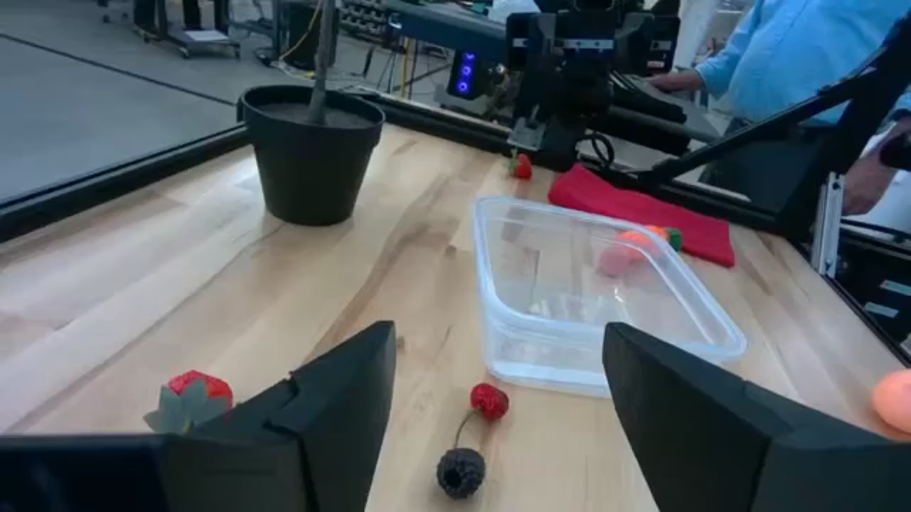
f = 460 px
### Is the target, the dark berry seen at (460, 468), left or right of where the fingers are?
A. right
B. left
B.

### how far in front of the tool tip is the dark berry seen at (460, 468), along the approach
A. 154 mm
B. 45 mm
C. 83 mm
C.

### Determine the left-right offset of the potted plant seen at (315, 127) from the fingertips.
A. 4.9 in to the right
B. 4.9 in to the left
B.

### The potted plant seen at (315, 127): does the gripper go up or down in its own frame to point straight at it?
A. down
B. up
B.

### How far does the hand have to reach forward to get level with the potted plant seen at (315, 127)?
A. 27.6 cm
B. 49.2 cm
A.

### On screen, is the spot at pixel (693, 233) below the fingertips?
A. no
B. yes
A.

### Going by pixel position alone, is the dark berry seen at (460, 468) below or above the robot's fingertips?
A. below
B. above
A.

